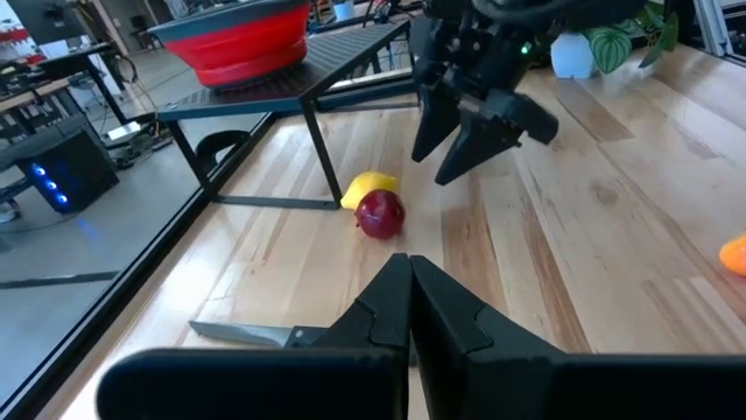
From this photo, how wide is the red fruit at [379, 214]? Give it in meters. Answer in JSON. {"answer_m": 0.047}
